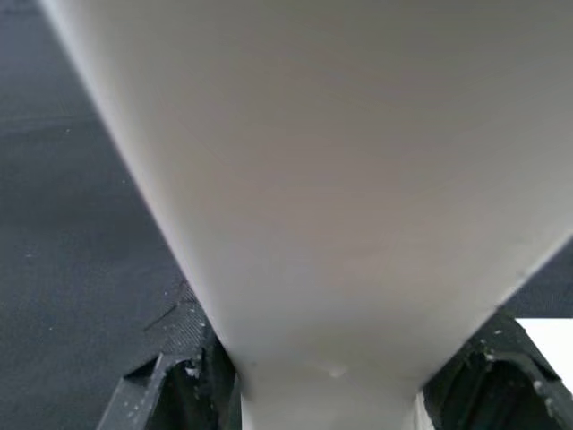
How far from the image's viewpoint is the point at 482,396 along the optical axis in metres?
0.063

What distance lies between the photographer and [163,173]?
0.181 ft

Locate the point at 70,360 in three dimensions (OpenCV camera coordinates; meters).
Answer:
(-0.104, 0.072, 0.172)

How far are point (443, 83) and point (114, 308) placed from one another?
19.6 centimetres

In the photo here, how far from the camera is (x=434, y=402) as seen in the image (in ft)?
0.226

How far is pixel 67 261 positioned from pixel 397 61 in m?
0.227

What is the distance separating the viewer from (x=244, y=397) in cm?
7.3

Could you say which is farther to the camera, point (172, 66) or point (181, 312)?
point (181, 312)

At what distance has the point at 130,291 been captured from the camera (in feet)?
0.647

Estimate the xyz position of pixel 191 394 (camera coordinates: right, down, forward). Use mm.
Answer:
(-16, 31, 61)

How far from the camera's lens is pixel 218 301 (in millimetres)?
59

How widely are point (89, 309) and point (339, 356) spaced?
172 mm

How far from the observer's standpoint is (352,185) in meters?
0.053

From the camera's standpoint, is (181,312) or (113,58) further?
(181,312)

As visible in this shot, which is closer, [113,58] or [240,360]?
[113,58]

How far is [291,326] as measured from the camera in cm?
6.1

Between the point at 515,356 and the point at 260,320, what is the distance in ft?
0.145

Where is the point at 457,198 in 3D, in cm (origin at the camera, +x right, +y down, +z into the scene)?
(2.5, -0.2, 5.4)

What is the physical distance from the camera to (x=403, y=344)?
0.207 ft

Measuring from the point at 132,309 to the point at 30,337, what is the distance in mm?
50

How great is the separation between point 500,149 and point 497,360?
37mm
